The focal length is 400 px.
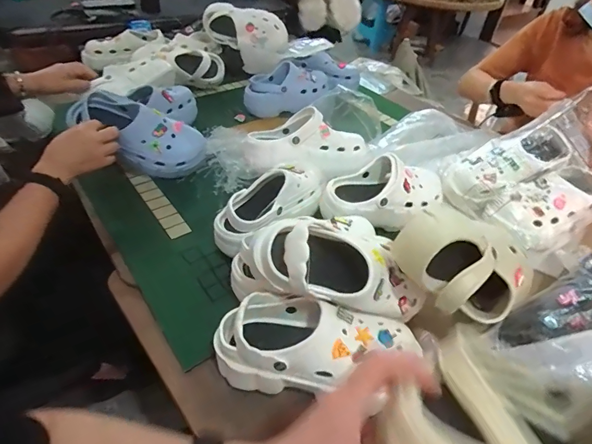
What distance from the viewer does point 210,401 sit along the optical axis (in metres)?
0.53

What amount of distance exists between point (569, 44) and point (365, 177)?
60.0 cm

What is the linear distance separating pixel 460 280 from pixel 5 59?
134.2 cm

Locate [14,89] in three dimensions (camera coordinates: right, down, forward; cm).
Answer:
(-59.1, -27.7, 83.8)

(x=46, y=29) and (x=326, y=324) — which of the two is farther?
(x=46, y=29)

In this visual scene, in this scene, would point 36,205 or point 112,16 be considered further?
point 112,16

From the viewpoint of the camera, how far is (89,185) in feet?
2.63

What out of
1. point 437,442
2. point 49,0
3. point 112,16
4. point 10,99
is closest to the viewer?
point 437,442

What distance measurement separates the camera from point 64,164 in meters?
0.68

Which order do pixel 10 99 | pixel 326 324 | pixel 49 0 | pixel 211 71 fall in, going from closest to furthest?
pixel 326 324 → pixel 10 99 → pixel 211 71 → pixel 49 0

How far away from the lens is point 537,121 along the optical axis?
827 mm

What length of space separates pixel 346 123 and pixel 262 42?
0.49m

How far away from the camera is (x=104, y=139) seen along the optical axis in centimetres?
69.6

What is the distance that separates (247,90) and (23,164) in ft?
1.74

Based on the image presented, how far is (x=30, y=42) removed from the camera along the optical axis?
3.760 feet

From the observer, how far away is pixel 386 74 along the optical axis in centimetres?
147.0

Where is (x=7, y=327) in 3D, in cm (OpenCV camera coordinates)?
(-48.0, 17.5, 66.3)

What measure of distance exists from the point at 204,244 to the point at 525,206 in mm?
583

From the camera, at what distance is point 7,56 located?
1.16 metres

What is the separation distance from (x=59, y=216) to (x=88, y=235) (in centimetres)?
5.7

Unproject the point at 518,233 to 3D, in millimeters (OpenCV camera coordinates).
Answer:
(398, 21, 713)

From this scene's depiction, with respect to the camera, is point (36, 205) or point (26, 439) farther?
point (26, 439)

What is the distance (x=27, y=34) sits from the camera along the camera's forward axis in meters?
1.13
